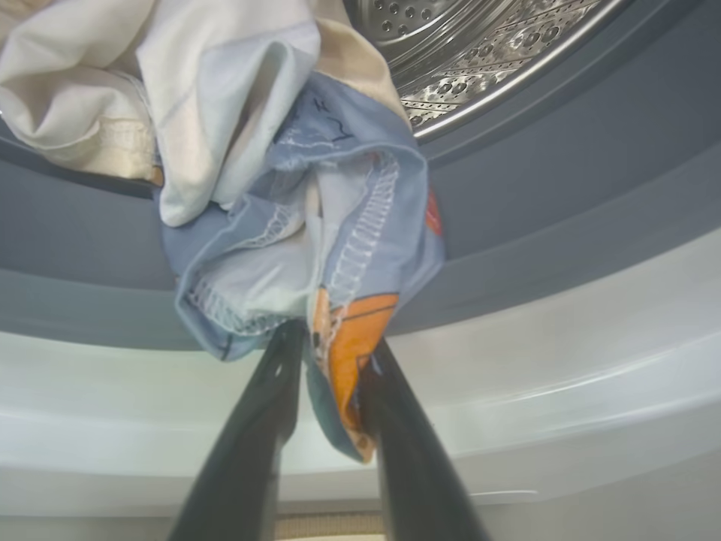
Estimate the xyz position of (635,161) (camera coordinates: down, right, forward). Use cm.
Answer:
(-2.2, 5.5, 7.7)

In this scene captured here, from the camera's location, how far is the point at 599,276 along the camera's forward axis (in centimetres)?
9.3

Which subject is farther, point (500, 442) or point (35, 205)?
point (500, 442)

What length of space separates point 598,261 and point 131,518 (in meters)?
0.258

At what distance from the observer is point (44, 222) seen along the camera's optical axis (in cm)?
9.0

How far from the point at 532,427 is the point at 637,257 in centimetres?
8.0

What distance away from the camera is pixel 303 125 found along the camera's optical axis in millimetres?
103

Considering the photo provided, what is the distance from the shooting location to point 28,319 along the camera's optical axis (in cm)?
8.1

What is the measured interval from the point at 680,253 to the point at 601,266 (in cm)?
2.4

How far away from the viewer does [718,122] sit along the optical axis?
72mm

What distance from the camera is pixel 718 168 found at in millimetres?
71

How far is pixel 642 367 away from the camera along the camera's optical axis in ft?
0.398

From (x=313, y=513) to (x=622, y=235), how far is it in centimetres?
21.5

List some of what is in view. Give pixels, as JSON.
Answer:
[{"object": "clothes", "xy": [278, 187]}, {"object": "steel drum", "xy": [481, 46]}, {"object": "blue garment", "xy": [339, 226]}, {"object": "cream garment", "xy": [76, 83]}, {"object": "grey rubber gasket", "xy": [8, 218]}]

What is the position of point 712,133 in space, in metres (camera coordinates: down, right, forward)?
(-0.026, 0.067, 0.072)

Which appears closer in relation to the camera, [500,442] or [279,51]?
[279,51]

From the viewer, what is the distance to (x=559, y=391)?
133mm
